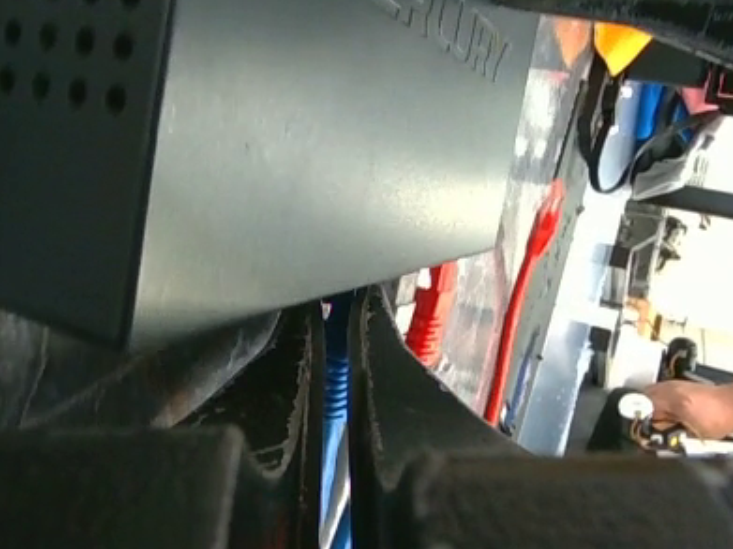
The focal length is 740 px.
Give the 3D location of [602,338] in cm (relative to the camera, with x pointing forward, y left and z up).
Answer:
(95.4, -30.1, -8.0)

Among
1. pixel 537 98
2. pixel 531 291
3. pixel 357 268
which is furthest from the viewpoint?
pixel 531 291

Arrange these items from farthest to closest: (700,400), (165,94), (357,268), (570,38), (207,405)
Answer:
(700,400) > (570,38) > (357,268) > (207,405) > (165,94)

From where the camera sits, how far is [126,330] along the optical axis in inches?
2.78

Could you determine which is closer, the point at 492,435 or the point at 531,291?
the point at 492,435

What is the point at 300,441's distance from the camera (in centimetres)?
8.0

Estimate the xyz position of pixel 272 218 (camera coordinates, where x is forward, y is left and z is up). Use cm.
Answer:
(9.1, 1.2, 0.7)

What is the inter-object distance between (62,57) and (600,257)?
2.648ft

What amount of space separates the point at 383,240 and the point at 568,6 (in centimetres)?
6.5

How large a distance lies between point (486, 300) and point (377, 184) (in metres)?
0.233

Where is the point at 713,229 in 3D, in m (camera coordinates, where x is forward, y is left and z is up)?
(4.522, -2.120, 0.279)

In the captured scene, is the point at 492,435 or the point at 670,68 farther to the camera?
the point at 670,68

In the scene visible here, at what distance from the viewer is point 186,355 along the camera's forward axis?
12.7cm

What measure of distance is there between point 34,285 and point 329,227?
0.044 metres

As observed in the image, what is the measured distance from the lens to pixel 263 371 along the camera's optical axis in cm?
10.1

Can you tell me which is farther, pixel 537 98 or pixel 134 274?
pixel 537 98

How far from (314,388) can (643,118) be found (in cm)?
90.4

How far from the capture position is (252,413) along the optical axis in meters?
0.087

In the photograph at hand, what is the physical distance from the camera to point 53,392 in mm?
99

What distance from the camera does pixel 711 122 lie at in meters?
0.911

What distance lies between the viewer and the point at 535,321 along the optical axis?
1.585 feet

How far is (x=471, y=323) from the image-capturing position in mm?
325

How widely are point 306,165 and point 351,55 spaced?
17 mm
